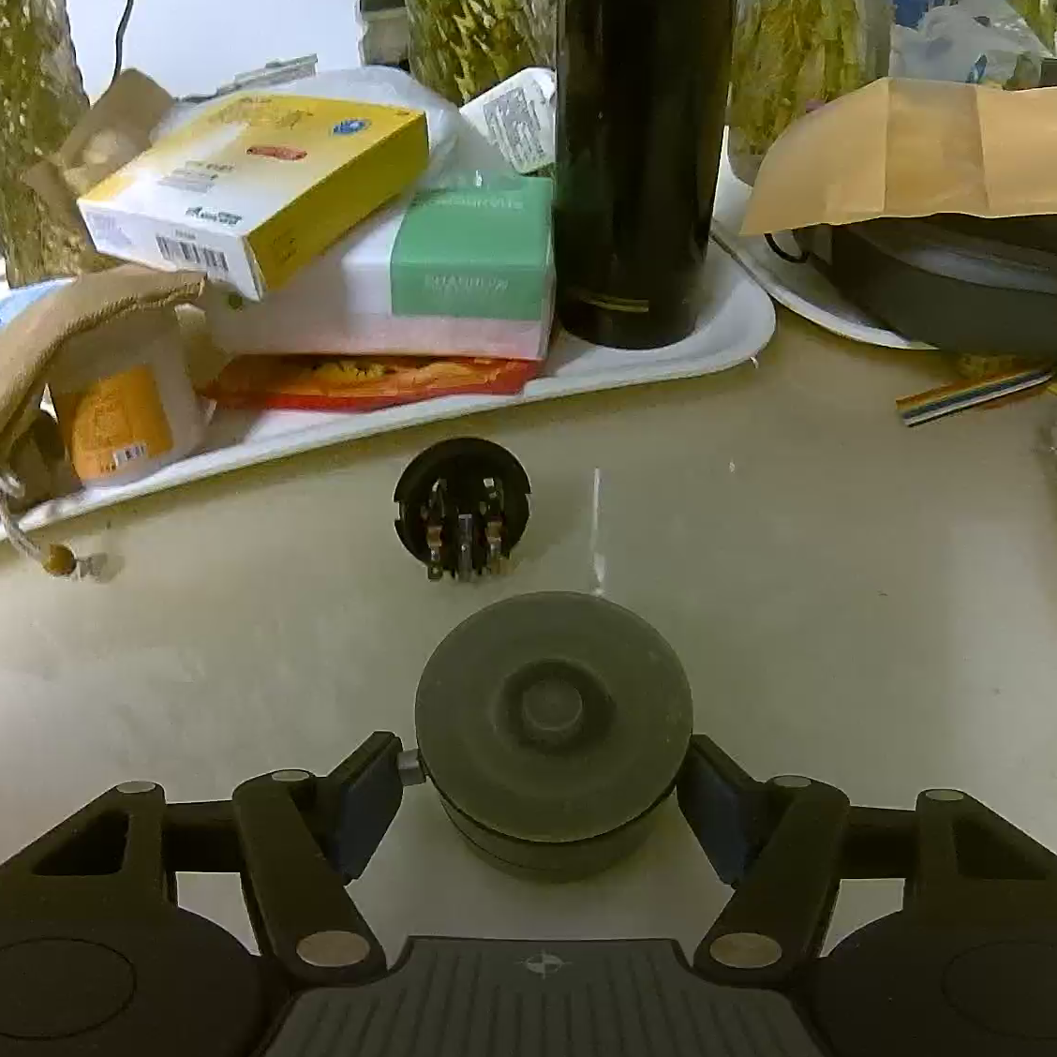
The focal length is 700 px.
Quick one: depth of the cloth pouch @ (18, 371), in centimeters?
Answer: 17.2 cm from the camera.
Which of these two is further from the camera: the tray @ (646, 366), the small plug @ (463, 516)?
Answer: That's the tray.
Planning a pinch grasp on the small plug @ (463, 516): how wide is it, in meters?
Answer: Looks like 0.039 m.
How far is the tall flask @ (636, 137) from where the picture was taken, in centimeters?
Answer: Close to 21.1 cm.
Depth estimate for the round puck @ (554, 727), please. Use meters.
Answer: It's about 0.141 m away.
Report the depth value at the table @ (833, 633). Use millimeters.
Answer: Roughly 198 mm.
